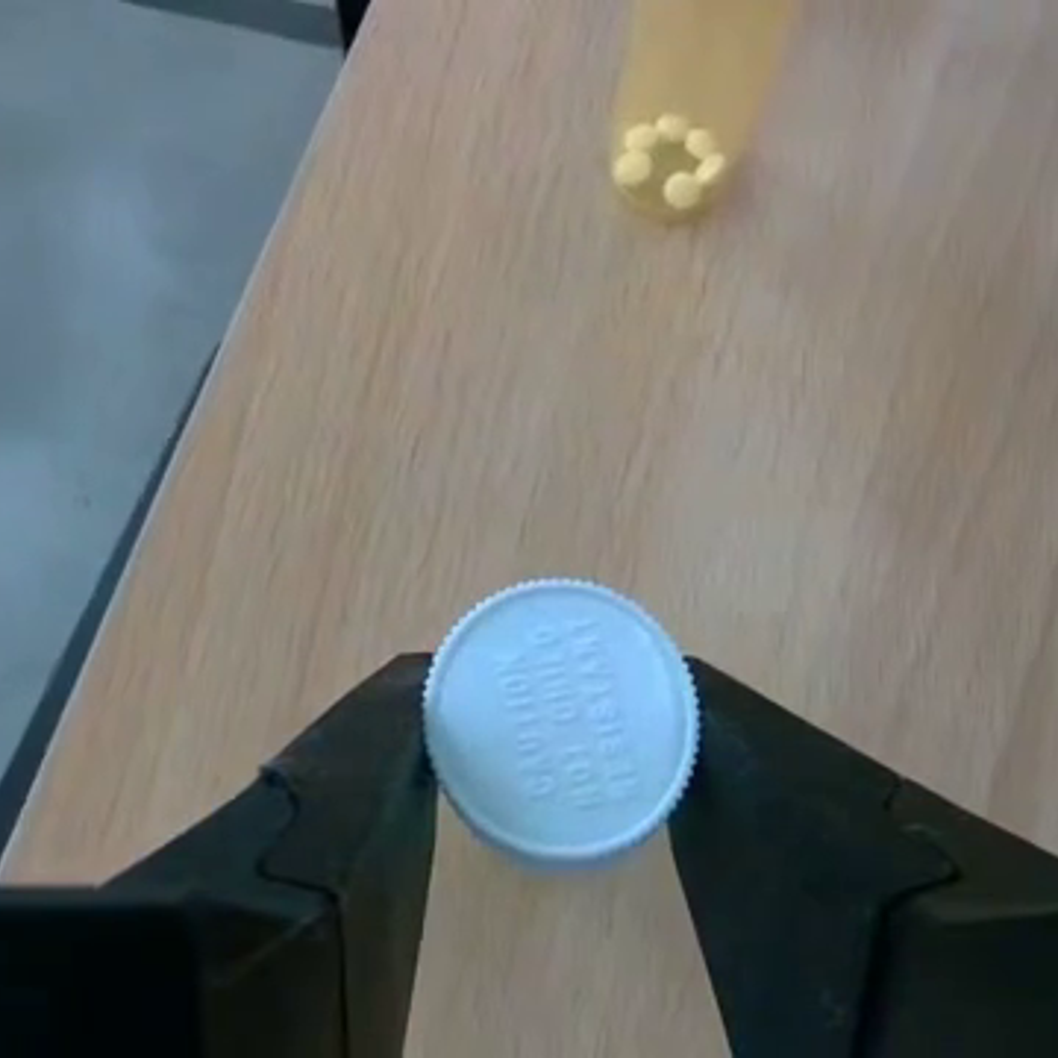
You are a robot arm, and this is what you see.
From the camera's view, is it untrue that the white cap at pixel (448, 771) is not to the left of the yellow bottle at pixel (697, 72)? yes
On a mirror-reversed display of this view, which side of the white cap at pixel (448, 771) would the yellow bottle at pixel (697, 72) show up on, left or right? left
